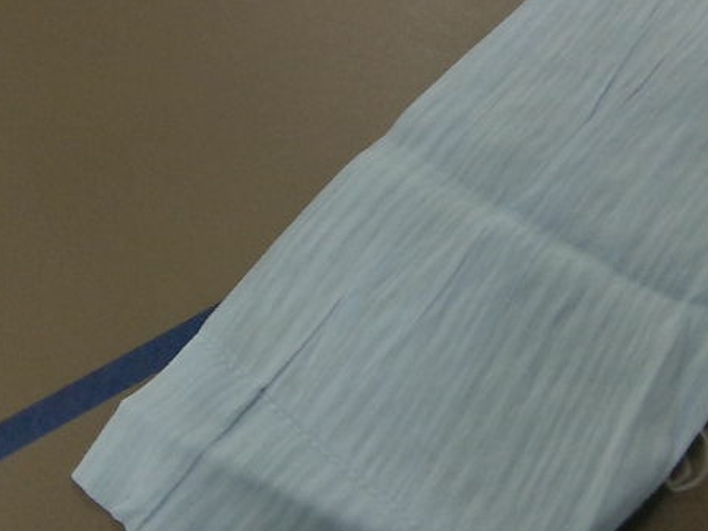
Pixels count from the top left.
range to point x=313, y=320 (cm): 20.4
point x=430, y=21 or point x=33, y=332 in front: point x=33, y=332
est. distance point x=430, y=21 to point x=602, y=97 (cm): 6.7
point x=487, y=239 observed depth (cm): 21.4
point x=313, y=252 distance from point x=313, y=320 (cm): 2.2
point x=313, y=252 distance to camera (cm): 21.6
